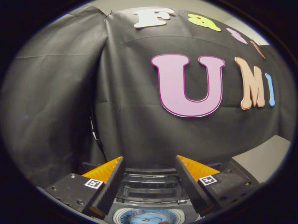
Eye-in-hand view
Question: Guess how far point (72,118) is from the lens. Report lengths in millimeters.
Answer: 302 mm from the camera.

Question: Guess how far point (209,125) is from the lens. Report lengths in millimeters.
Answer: 391 mm from the camera.

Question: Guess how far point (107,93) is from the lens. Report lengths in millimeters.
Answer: 389 mm from the camera.

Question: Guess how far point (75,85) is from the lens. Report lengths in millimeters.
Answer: 295 mm from the camera.

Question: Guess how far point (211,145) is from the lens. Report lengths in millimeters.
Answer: 402 mm from the camera.

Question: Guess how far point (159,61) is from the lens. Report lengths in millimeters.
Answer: 371 mm from the camera.

